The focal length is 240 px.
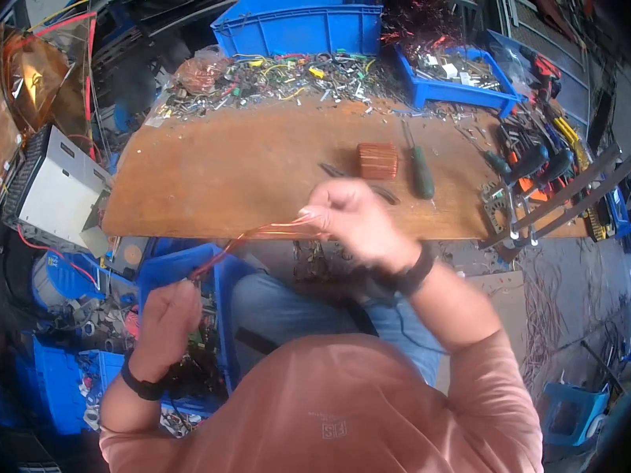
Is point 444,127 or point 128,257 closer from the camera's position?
point 444,127

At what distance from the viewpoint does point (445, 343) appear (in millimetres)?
263

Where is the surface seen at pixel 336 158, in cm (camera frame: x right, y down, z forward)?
(4.3, -15.2, 45.5)

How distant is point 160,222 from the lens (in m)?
0.436

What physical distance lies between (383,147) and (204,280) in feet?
2.749

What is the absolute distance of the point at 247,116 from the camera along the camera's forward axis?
1.728ft

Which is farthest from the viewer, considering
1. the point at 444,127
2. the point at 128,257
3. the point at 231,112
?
the point at 128,257

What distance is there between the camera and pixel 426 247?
3.513 ft

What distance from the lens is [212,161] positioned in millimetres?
485

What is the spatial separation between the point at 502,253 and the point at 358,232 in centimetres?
121.1

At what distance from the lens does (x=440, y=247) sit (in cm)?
107.7

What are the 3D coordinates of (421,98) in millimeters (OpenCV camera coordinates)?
(246, -312, 453)

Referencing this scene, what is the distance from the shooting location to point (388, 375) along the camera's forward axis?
25.5 centimetres

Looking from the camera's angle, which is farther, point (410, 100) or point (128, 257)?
point (128, 257)

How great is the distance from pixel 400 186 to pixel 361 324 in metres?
0.290

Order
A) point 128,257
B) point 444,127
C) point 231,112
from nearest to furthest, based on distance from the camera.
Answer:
point 444,127
point 231,112
point 128,257

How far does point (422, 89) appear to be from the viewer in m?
0.421

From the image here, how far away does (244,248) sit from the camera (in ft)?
3.814

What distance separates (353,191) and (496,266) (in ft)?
3.866

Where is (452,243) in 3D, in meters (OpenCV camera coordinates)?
(0.686, 0.040, 1.077)

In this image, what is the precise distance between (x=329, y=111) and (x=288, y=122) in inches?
3.85

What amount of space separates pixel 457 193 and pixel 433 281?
247mm
